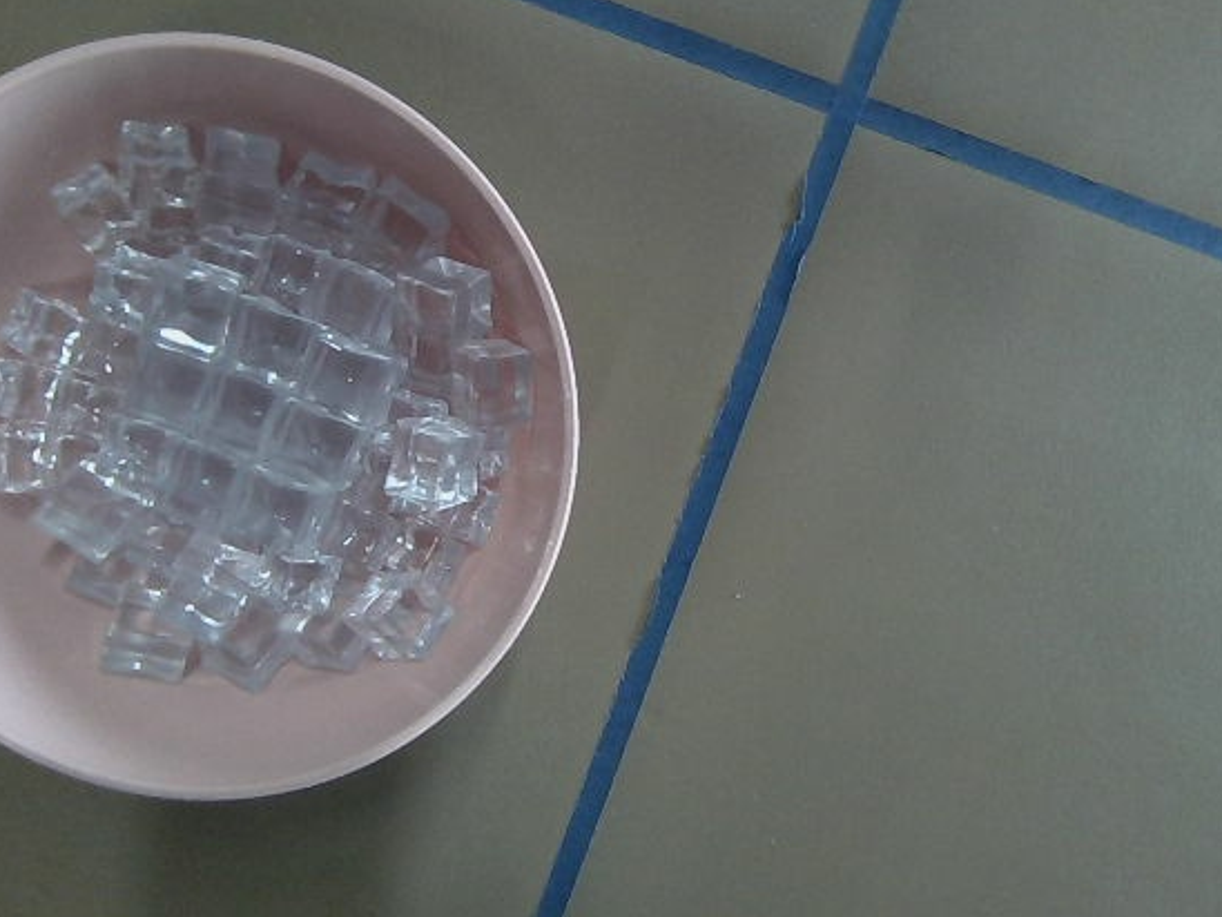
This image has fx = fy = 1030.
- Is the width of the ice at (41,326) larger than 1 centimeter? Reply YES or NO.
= YES
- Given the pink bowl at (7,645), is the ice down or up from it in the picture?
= up
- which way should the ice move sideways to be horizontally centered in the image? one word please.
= right
